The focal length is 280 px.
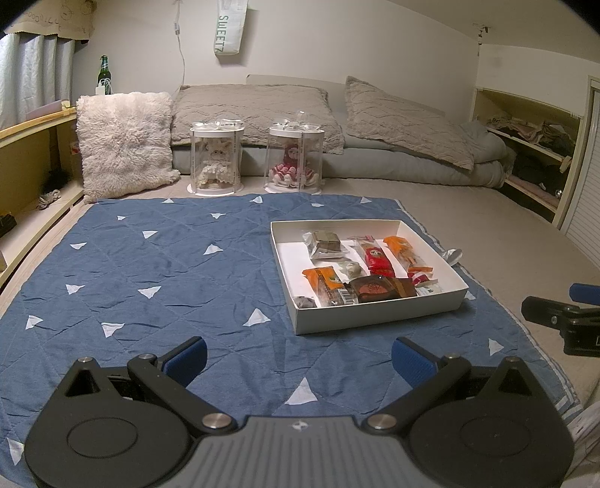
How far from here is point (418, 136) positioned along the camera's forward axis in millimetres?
1091

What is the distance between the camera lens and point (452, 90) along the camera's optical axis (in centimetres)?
124.4

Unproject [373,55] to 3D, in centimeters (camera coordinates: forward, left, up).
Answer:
(109.2, -38.2, 113.6)

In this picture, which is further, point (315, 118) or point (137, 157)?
point (315, 118)

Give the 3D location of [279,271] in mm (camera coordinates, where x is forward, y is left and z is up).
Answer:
(460, 33, 4)

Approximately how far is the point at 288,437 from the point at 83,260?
580mm

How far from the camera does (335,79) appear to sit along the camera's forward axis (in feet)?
3.802

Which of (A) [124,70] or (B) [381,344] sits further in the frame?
(A) [124,70]

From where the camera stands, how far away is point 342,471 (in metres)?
0.045

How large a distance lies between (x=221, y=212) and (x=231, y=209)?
0.030 metres

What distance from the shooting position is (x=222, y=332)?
1.232 feet

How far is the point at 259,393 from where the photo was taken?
0.300 metres

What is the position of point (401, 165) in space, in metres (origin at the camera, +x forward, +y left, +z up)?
(1.118, -0.449, 0.478)

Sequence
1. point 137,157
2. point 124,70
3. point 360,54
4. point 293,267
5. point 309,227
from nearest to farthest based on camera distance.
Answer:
1. point 293,267
2. point 309,227
3. point 137,157
4. point 124,70
5. point 360,54

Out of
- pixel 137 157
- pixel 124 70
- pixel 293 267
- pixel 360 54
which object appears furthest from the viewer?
pixel 360 54

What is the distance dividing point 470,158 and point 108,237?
4.969 feet

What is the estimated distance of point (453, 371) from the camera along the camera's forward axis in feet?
0.265

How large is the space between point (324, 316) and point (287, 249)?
9.09 inches

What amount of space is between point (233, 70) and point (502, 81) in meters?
1.518

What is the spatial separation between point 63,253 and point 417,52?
70.23 inches

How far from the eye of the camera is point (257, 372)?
0.324 m

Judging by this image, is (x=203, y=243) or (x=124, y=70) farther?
(x=124, y=70)

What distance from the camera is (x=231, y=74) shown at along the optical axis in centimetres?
105.2
